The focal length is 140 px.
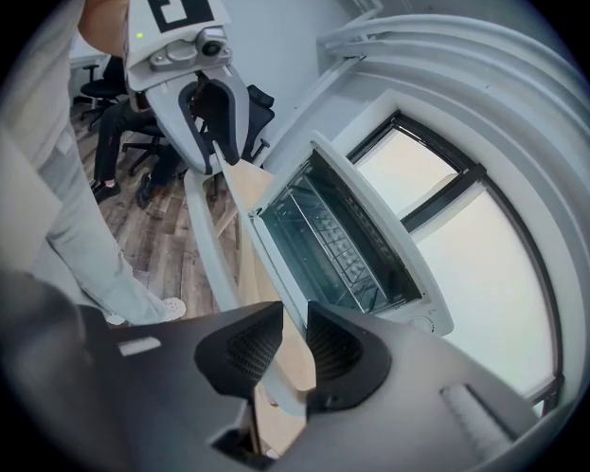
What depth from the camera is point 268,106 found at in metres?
1.25

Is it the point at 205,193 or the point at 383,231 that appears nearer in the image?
the point at 383,231

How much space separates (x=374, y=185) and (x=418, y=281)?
123.1 centimetres

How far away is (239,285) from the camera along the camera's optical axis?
260 mm

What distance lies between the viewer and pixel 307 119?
143.6cm

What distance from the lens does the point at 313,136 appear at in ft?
0.75

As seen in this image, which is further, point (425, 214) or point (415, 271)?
point (425, 214)

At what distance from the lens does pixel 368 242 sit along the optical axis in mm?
229

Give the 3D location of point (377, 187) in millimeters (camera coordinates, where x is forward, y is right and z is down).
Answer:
(1123, 731, -430)

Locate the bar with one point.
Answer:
(205, 242)

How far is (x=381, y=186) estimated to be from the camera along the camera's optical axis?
1.10 metres

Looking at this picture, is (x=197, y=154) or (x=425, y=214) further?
(x=425, y=214)

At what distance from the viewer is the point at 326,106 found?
127.1cm

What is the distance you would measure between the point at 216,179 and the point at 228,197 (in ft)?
0.87

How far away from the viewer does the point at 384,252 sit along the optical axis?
209mm

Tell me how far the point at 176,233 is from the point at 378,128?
1.95 meters

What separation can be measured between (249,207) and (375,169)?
126.8cm

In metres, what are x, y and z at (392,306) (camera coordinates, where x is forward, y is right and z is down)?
(0.200, 0.164, 0.120)
